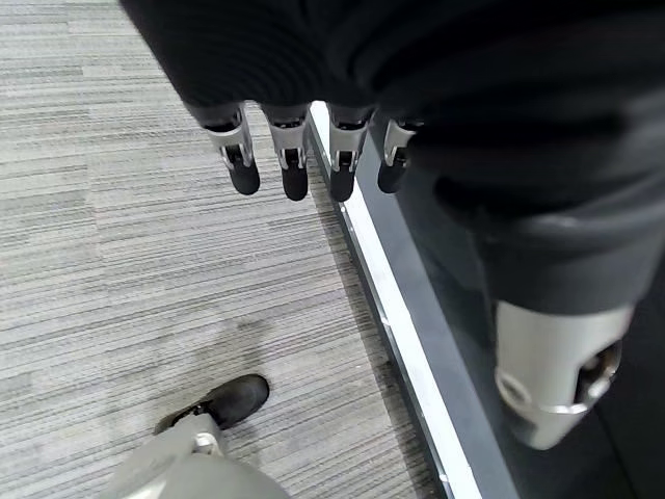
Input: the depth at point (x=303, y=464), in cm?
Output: 57.0 cm
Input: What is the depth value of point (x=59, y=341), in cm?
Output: 53.0 cm
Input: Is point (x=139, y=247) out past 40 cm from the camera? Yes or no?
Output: Yes
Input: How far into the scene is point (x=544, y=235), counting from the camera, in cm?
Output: 4.8 cm
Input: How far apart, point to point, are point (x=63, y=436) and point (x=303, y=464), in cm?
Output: 37.7 cm
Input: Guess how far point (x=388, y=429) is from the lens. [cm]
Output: 62.7 cm
